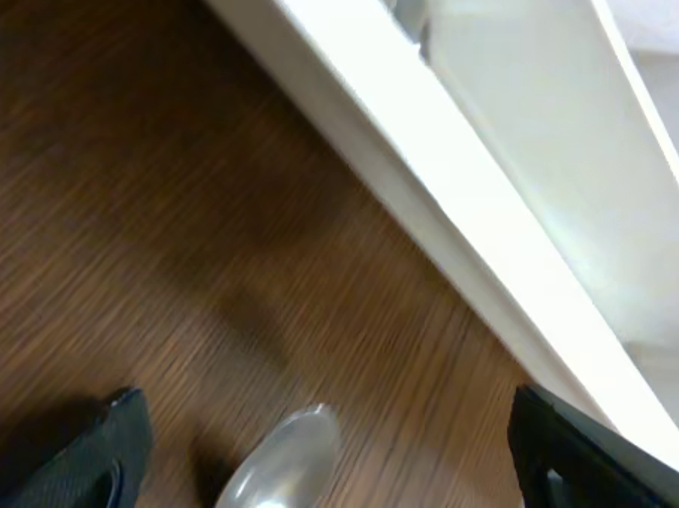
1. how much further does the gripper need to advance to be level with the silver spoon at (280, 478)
0.6 cm
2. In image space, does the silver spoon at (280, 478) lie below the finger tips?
yes
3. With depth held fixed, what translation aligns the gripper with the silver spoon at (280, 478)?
left 1.1 cm / down 2.7 cm
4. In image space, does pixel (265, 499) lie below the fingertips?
yes
